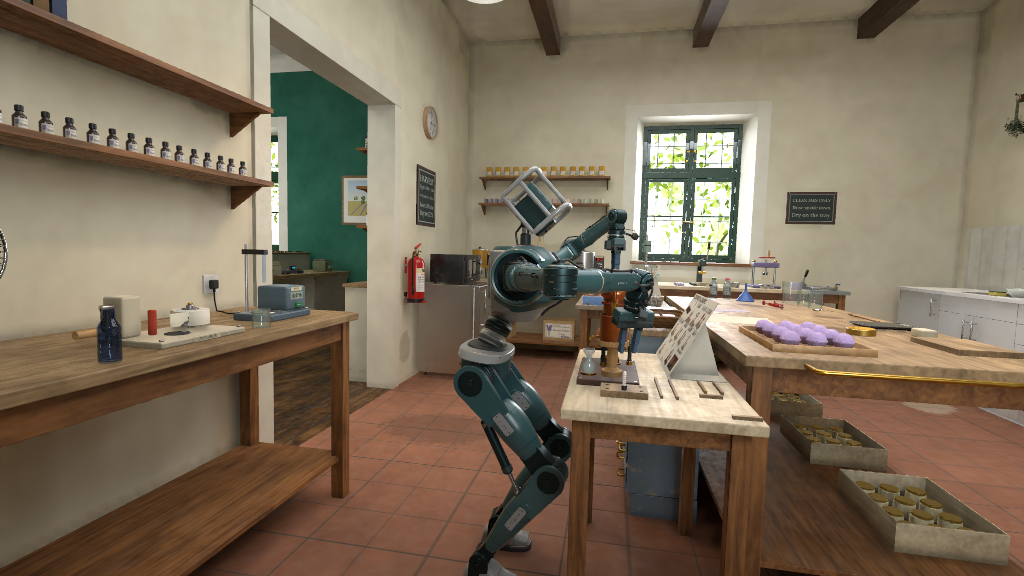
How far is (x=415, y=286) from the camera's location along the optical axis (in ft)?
13.674

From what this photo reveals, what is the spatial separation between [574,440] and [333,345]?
132.2 centimetres

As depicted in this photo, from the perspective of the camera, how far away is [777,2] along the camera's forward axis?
15.535 ft

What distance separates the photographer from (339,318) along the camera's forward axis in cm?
211.8

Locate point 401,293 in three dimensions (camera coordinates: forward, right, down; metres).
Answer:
(4.187, -0.942, 0.047)

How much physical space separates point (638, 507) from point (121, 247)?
7.556 feet

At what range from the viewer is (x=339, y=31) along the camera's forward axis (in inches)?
122.26

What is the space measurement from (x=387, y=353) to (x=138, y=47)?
2.670m

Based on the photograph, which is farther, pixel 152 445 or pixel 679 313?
pixel 679 313

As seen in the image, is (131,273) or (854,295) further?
(854,295)

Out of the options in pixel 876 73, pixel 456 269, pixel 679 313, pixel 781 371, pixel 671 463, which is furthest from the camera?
pixel 876 73

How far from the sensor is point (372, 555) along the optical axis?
185.2 centimetres

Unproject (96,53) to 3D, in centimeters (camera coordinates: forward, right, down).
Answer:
(157.8, -133.6, -75.4)

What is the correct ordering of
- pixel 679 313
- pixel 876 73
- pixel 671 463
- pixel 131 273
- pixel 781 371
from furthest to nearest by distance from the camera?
pixel 876 73 > pixel 679 313 > pixel 671 463 > pixel 131 273 > pixel 781 371

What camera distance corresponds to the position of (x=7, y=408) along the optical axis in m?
0.954

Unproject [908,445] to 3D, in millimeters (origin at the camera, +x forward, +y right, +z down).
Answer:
(3099, 2502, 994)

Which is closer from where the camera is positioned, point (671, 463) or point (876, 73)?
point (671, 463)

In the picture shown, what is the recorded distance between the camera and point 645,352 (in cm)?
213.0

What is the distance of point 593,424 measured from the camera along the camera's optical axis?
134.5cm

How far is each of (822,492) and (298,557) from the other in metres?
2.089

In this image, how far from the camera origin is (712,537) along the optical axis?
2.027 m

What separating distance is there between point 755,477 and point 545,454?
25.92 inches

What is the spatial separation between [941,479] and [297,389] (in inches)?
167.78
